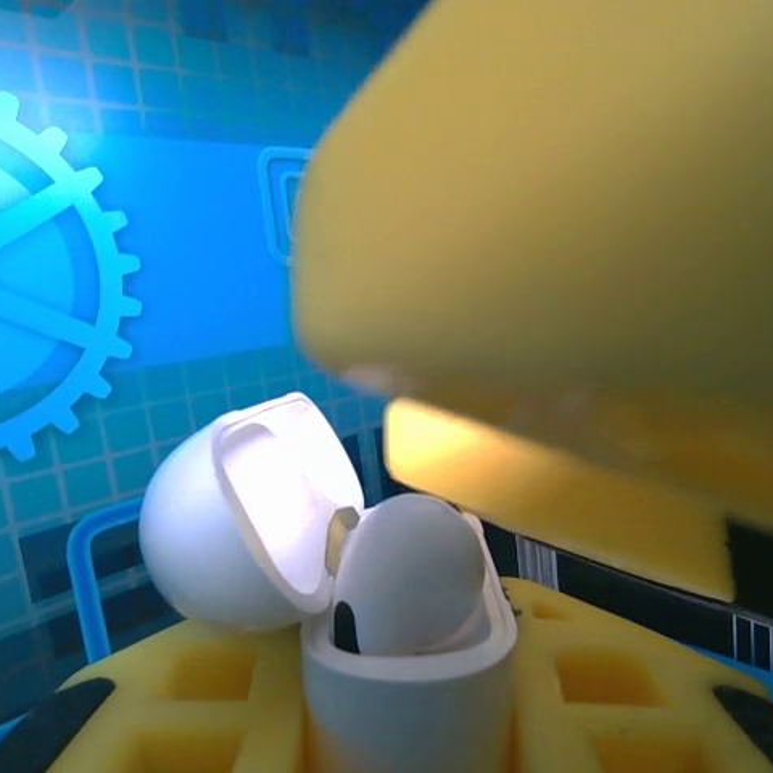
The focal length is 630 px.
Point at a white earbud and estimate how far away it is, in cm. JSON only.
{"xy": [405, 574], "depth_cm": 6.8}
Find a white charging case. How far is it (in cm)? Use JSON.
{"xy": [411, 685], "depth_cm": 5.4}
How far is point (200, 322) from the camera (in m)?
0.56
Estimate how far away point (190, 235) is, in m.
0.55
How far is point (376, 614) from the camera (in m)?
0.07
